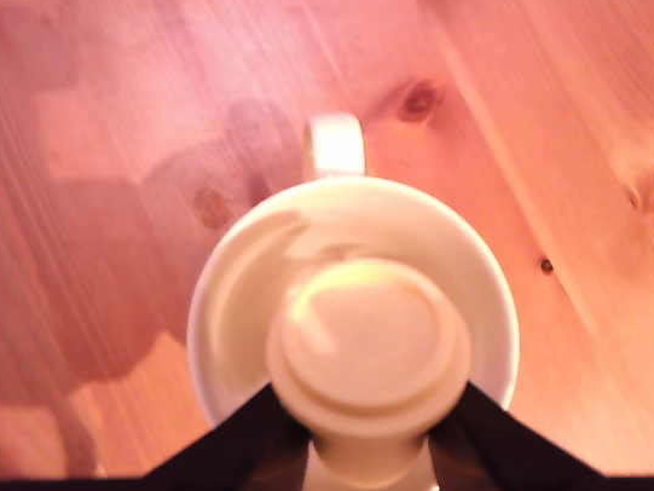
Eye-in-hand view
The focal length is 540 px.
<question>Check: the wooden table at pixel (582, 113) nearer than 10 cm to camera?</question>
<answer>No.</answer>
